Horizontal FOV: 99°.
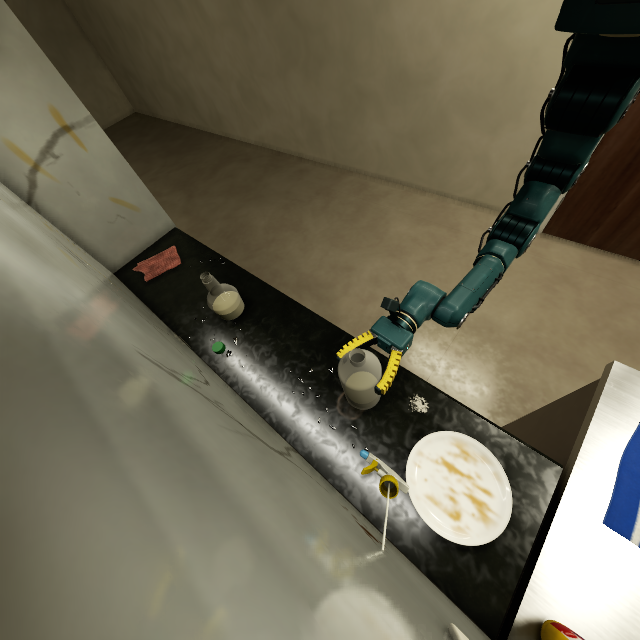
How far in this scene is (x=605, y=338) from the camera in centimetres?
151.9

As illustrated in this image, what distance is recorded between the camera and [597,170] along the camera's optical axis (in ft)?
5.062

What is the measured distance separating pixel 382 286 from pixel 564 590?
5.500 ft

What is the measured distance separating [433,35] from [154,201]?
1.936 m

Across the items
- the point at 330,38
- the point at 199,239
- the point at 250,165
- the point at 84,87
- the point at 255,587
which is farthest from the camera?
the point at 84,87

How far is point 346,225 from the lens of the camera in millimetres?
2396

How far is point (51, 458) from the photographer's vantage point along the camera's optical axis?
0.087 meters

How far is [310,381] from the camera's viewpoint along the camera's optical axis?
2.442 ft

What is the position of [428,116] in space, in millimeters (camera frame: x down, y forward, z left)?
(-1501, 1993, -800)

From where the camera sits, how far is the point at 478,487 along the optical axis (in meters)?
0.554

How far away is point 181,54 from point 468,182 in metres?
3.637

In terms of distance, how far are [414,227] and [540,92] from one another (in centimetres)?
99.6

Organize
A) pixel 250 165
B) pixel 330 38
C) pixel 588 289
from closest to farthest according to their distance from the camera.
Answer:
pixel 588 289 → pixel 330 38 → pixel 250 165

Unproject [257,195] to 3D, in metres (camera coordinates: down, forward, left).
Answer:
(-1.335, 2.898, 0.670)

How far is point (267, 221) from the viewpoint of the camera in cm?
262.9

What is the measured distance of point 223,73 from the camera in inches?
117.55

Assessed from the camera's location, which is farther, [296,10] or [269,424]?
[296,10]

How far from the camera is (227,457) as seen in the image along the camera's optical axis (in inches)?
8.69

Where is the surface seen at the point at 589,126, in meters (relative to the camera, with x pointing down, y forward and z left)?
(-0.341, 0.477, -0.475)

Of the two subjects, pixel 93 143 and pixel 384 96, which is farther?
pixel 384 96

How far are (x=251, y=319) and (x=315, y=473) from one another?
1.667 feet

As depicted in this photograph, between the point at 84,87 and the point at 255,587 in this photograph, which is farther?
the point at 84,87

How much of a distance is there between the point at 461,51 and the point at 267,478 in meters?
2.410
